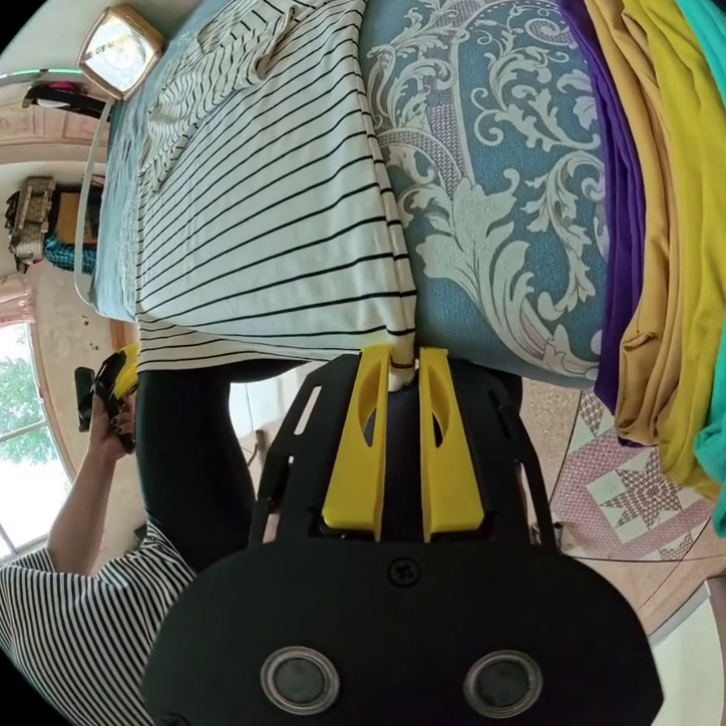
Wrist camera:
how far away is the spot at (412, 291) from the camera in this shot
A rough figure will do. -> 7 inches
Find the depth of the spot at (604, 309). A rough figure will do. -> 5 inches
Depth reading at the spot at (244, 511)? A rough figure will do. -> 17 inches
